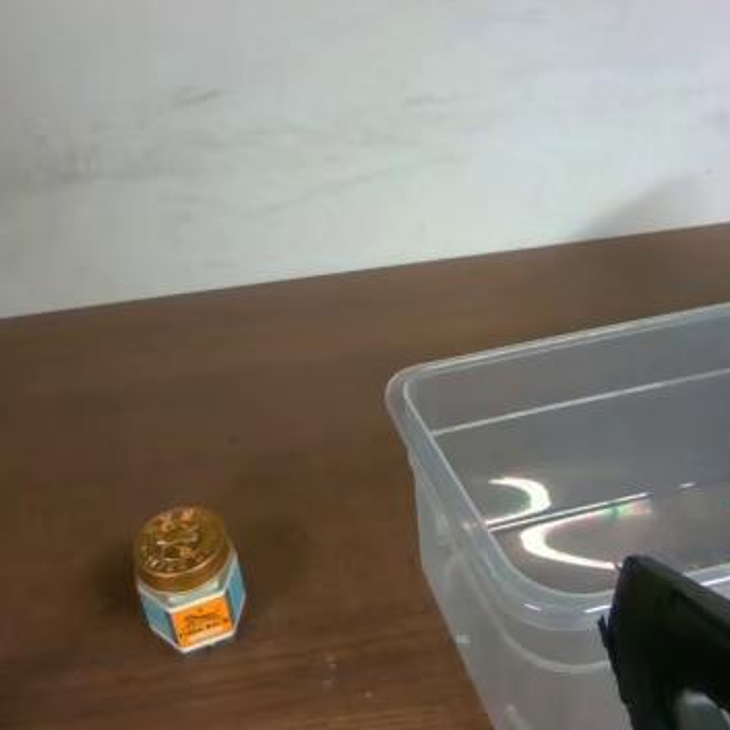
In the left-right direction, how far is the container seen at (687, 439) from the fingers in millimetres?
right 193 mm
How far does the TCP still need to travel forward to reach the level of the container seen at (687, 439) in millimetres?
approx. 203 mm
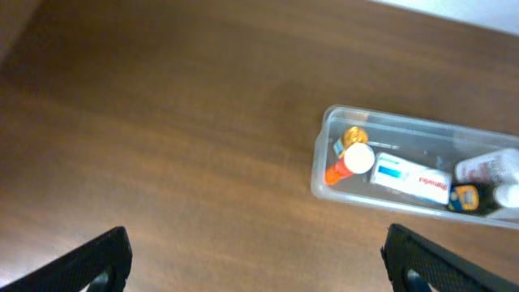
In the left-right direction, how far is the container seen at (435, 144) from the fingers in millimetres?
right 291 mm
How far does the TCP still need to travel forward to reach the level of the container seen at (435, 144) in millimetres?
approx. 321 mm
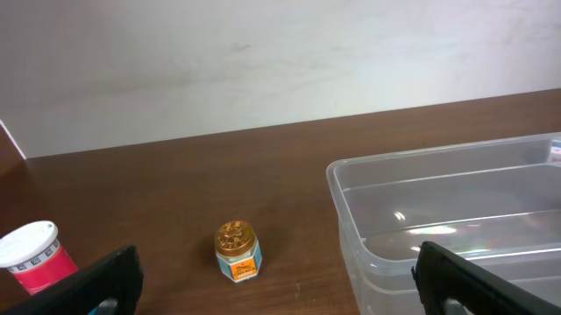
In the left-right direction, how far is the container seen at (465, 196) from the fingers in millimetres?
right 216 mm
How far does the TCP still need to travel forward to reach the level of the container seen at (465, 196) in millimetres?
approx. 207 mm
